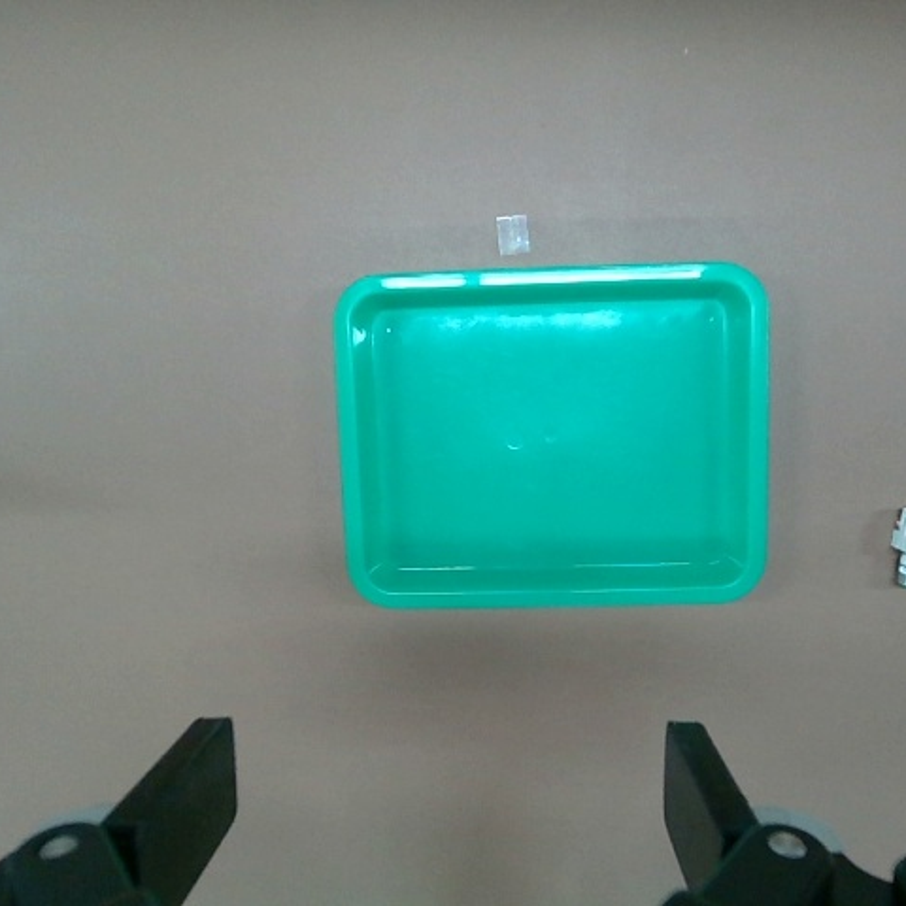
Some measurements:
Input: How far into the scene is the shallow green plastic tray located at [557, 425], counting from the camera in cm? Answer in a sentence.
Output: That's 59.6 cm.
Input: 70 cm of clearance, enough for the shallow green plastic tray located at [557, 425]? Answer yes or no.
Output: Yes.
